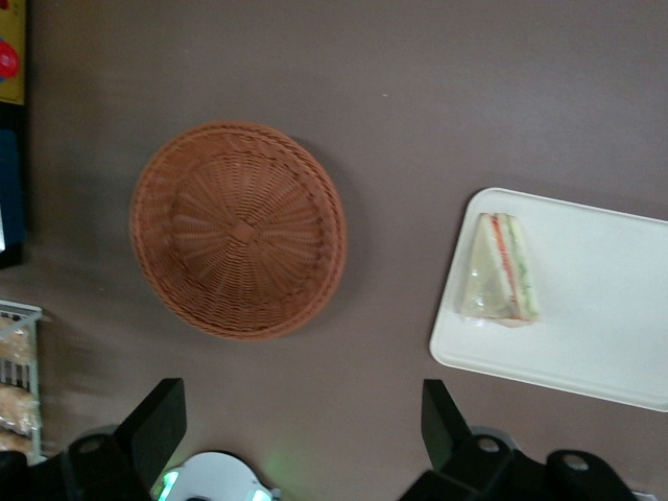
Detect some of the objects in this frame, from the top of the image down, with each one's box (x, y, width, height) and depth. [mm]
1. brown wicker basket: [132, 121, 215, 219]; 574 mm
2. blue object: [0, 129, 25, 123]; 534 mm
3. white tray: [430, 188, 238, 224]; 545 mm
4. wrapped sandwich: [460, 213, 79, 114]; 564 mm
5. white wire rack: [0, 301, 42, 161]; 634 mm
6. packaged bread: [0, 317, 35, 48]; 631 mm

